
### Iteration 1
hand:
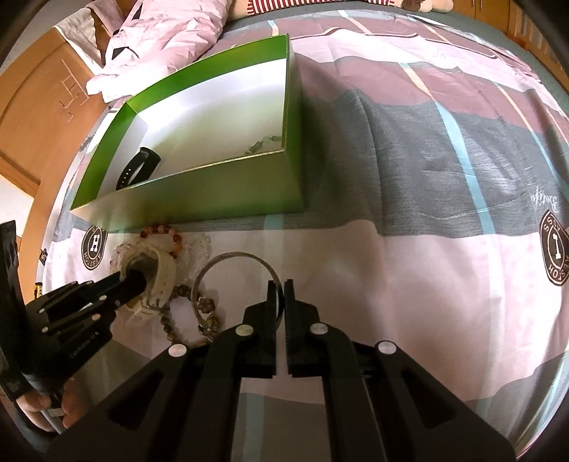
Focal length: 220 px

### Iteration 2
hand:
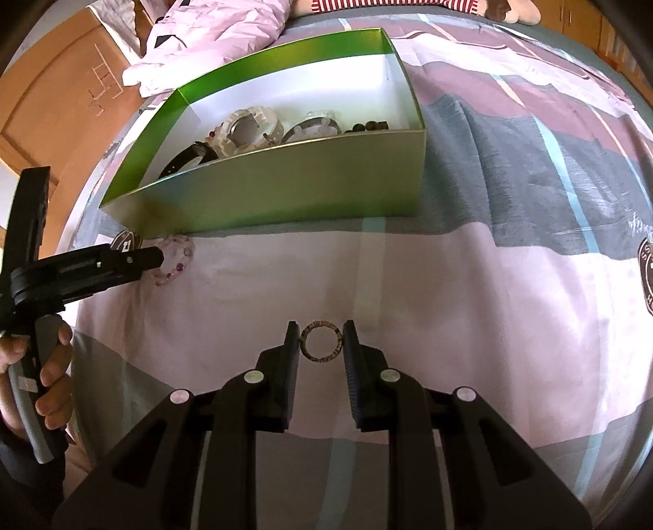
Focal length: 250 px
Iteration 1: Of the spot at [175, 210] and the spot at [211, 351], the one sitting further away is the spot at [175, 210].
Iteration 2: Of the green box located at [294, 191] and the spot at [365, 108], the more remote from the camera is the spot at [365, 108].
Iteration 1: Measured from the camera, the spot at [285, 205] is 16 centimeters away.
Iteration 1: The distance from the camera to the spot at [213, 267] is 17 centimeters.
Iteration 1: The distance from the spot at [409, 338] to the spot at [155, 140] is 39 centimeters.
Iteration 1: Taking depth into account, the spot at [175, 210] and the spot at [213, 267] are 6 centimeters apart.
